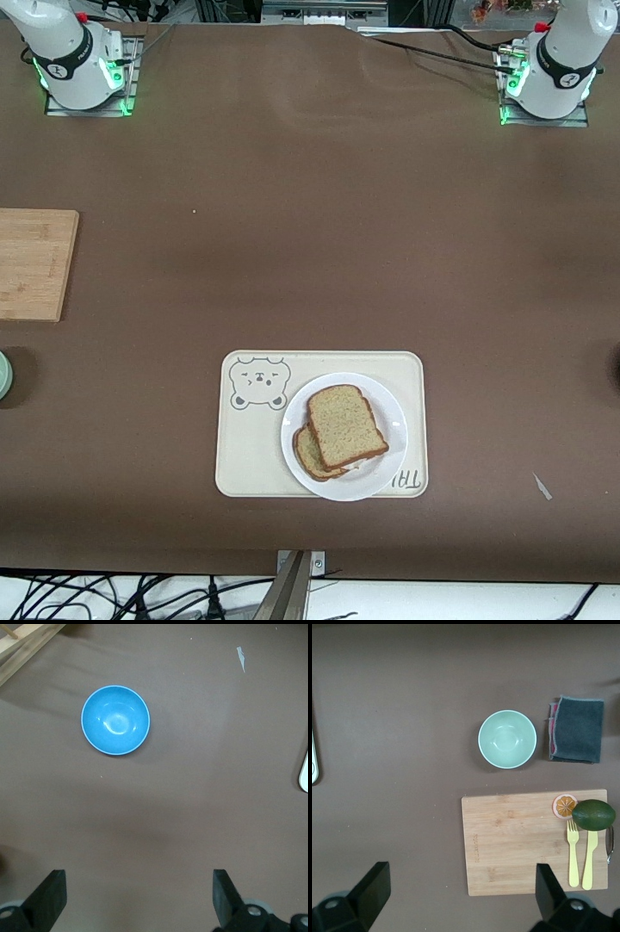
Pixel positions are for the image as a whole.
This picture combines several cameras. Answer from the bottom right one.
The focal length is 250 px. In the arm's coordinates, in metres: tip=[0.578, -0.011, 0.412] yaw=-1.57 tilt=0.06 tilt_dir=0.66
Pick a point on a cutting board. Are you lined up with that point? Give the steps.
Cutting board: pixel (525, 843)
Going straight down, the gripper lands at: (482, 792)
Offset right in the picture ≈ 0.098 m
Offset up in the picture ≈ -0.115 m
Picture right, in the arm's axes = (cos(yaw), sin(yaw)) = (cos(-1.57), sin(-1.57)) = (0.001, -1.000)
Picture up, in the arm's axes = (-sin(yaw), cos(yaw)) = (1.000, 0.001)
Move = offset right * picture right + offset up * picture up = 0.098 * (0.001, -1.000) + (-0.115) * (1.000, 0.001) = (-0.115, -0.098) m
Target = tip + move = (0.578, -0.011) + (-0.115, -0.098) = (0.463, -0.109) m
Distance to move = sqrt((-0.115)^2 + (-0.098)^2) = 0.151 m
Lined up (within 0.02 m)? 0.151 >= 0.02, so no
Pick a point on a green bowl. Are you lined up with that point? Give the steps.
Green bowl: pixel (507, 739)
Going straight down, the gripper lands at: (482, 792)
Offset right in the picture ≈ 0.057 m
Offset up in the picture ≈ 0.122 m
Picture right, in the arm's axes = (cos(yaw), sin(yaw)) = (cos(-1.57), sin(-1.57)) = (0.001, -1.000)
Picture up, in the arm's axes = (-sin(yaw), cos(yaw)) = (1.000, 0.001)
Move = offset right * picture right + offset up * picture up = 0.057 * (0.001, -1.000) + 0.122 * (1.000, 0.001) = (0.122, -0.057) m
Target = tip + move = (0.578, -0.011) + (0.122, -0.057) = (0.700, -0.068) m
Distance to move = sqrt(0.122^2 + (-0.057)^2) = 0.135 m
Lined up (within 0.02 m)? 0.135 >= 0.02, so no
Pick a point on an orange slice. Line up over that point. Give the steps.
Orange slice: pixel (564, 805)
Going straight down, the gripper lands at: (482, 792)
Offset right in the picture ≈ 0.185 m
Offset up in the picture ≈ -0.028 m
Picture right, in the arm's axes = (cos(yaw), sin(yaw)) = (cos(-1.57), sin(-1.57)) = (0.001, -1.000)
Picture up, in the arm's axes = (-sin(yaw), cos(yaw)) = (1.000, 0.001)
Move = offset right * picture right + offset up * picture up = 0.185 * (0.001, -1.000) + (-0.028) * (1.000, 0.001) = (-0.028, -0.185) m
Target = tip + move = (0.578, -0.011) + (-0.028, -0.185) = (0.550, -0.196) m
Distance to move = sqrt((-0.028)^2 + (-0.185)^2) = 0.187 m
Lined up before the move (within 0.02 m)? 0.187 >= 0.02, so no
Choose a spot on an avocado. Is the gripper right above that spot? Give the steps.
Avocado: pixel (593, 814)
Going straight down, the gripper lands at: (482, 792)
Offset right in the picture ≈ 0.228 m
Offset up in the picture ≈ -0.036 m
Picture right, in the arm's axes = (cos(yaw), sin(yaw)) = (cos(-1.57), sin(-1.57)) = (0.001, -1.000)
Picture up, in the arm's axes = (-sin(yaw), cos(yaw)) = (1.000, 0.001)
Move = offset right * picture right + offset up * picture up = 0.228 * (0.001, -1.000) + (-0.036) * (1.000, 0.001) = (-0.036, -0.228) m
Target = tip + move = (0.578, -0.011) + (-0.036, -0.228) = (0.542, -0.239) m
Distance to move = sqrt((-0.036)^2 + (-0.228)^2) = 0.231 m
Lined up (within 0.02 m)? 0.231 >= 0.02, so no
